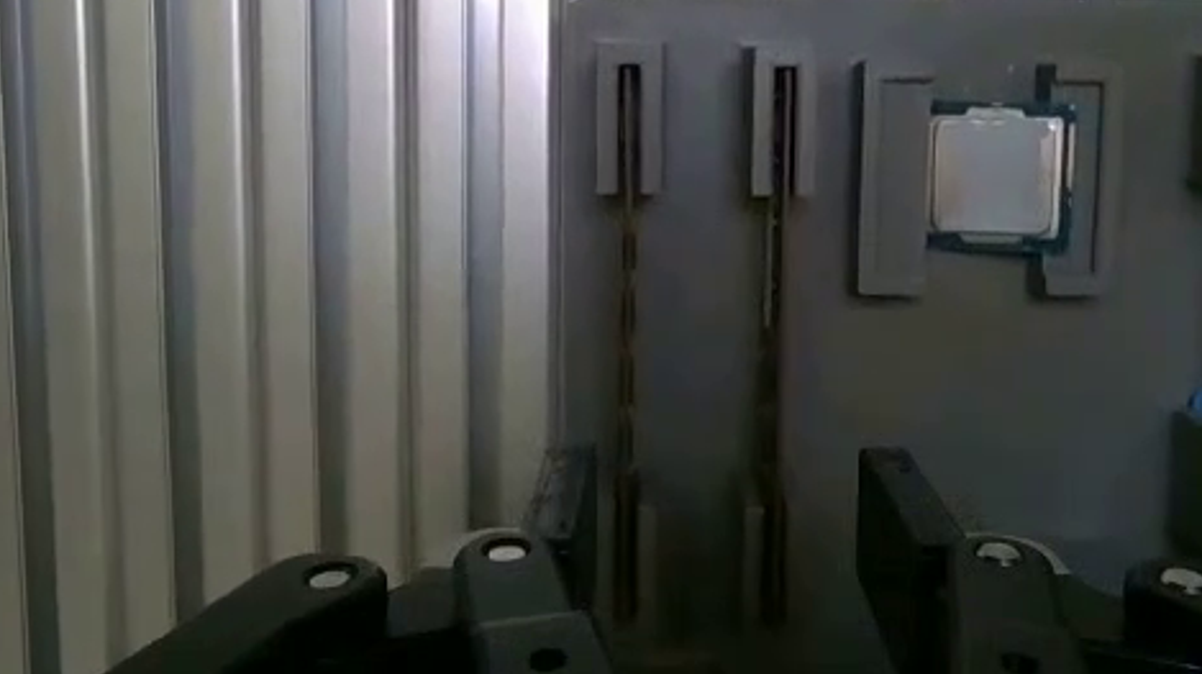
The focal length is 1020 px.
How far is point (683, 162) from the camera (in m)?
0.257
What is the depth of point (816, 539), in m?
0.268
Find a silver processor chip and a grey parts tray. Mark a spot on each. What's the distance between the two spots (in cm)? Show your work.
Silver processor chip: pixel (998, 160), depth ~ 25.0 cm
Grey parts tray: pixel (1031, 378), depth ~ 26.5 cm
Gap in the image plane ~ 5.8 cm
Depth gap = 26.5 - 25.0 = 1.5 cm
Total distance = sqrt(gap in the image plane**2 + depth gap**2) = sqrt(5.8**2 + 1.5**2) = 6.0 cm
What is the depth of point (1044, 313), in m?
0.263
